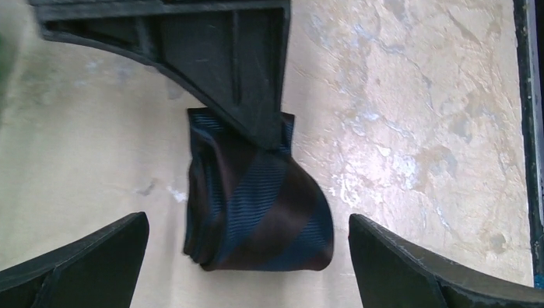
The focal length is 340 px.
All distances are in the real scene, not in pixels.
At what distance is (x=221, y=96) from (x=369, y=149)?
116 mm

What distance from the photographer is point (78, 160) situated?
0.692ft

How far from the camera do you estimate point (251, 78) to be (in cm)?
16.3

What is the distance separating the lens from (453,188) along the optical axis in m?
0.231

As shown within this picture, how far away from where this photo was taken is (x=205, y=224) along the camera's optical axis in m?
0.155

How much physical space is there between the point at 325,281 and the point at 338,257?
1.8cm

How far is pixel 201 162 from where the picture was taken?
0.169 metres

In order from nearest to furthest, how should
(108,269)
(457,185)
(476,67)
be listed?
(108,269) < (457,185) < (476,67)

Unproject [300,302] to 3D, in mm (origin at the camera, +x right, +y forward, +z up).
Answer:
(18, 204, -91)

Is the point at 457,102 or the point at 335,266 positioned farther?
the point at 457,102

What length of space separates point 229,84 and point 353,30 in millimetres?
133

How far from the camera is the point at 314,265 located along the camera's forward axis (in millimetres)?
173

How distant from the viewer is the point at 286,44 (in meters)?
0.153

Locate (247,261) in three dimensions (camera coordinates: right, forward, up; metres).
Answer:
(-0.012, 0.158, -0.051)

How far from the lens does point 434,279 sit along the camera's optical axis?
0.078m

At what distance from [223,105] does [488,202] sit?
0.631 ft

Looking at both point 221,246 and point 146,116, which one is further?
point 146,116

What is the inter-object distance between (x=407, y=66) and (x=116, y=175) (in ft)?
0.710

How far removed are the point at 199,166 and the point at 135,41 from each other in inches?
2.54

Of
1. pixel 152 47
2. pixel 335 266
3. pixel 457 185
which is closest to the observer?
pixel 152 47

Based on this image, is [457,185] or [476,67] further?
[476,67]

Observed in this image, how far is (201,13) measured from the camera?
14.4 centimetres

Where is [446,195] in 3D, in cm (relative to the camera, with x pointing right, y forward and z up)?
(11.8, 22.9, -2.8)
